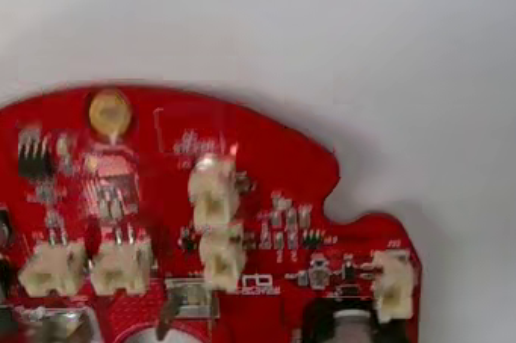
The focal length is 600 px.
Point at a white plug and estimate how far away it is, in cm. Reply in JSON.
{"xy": [392, 289], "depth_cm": 9.5}
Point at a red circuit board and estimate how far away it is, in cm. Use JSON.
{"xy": [285, 186], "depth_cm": 9.2}
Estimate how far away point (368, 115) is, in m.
0.101
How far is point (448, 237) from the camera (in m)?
0.109
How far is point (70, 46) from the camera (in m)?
0.097
